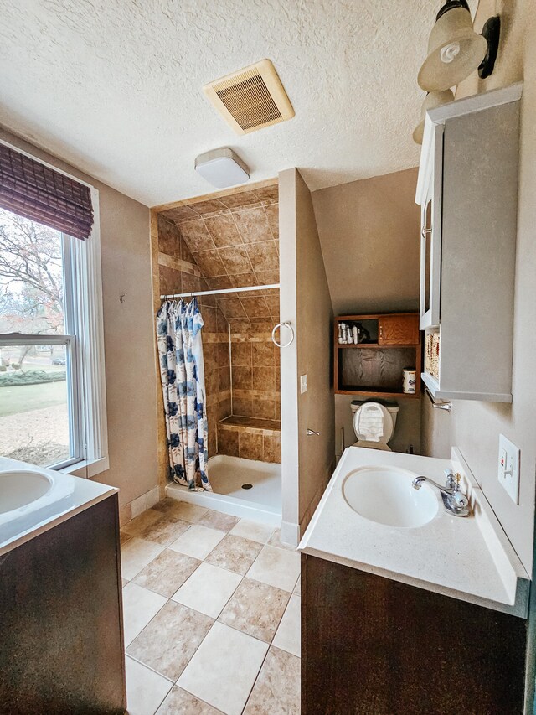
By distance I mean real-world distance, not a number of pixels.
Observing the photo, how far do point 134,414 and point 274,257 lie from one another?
5.90ft

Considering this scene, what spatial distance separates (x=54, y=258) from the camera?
177 cm

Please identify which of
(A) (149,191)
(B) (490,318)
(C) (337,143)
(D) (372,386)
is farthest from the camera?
(D) (372,386)

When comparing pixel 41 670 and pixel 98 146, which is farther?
pixel 98 146

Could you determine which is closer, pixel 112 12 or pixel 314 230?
pixel 112 12

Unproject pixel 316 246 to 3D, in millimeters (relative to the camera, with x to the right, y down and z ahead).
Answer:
(399, -907, 2336)

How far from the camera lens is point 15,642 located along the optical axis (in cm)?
76

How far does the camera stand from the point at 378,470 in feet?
4.39

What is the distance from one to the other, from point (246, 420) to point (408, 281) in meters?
2.29

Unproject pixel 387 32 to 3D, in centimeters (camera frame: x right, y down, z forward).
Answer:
(43, -116, 103)

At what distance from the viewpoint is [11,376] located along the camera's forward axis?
1.56 m

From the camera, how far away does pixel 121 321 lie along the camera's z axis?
216cm

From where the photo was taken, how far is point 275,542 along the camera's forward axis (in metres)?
2.00

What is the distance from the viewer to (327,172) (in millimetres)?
1920

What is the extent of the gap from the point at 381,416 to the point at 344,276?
1304mm

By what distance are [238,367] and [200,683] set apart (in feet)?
8.91

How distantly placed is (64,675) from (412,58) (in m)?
2.47

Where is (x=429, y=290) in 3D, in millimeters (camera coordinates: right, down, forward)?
(515, -214, 917)

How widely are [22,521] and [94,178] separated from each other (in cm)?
208

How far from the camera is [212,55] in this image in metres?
1.11

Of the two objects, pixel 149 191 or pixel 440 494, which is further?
pixel 149 191

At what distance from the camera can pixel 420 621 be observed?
2.35 feet

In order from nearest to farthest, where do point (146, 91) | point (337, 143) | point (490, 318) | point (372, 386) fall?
point (490, 318) → point (146, 91) → point (337, 143) → point (372, 386)
